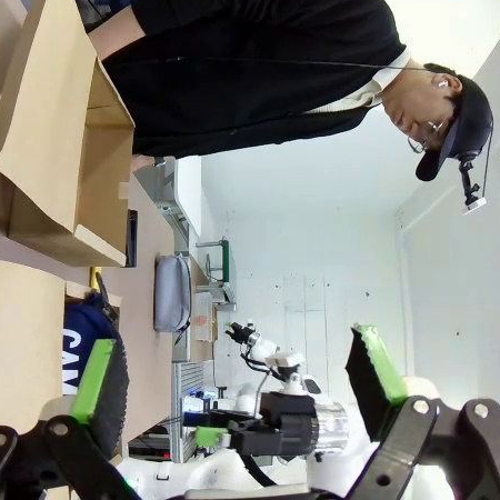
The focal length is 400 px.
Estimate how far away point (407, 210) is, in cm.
376.1
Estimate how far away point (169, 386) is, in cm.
111.9
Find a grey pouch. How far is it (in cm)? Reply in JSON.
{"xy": [171, 291], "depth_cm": 109.3}
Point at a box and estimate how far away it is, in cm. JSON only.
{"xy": [57, 133], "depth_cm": 34.8}
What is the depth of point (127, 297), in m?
0.820
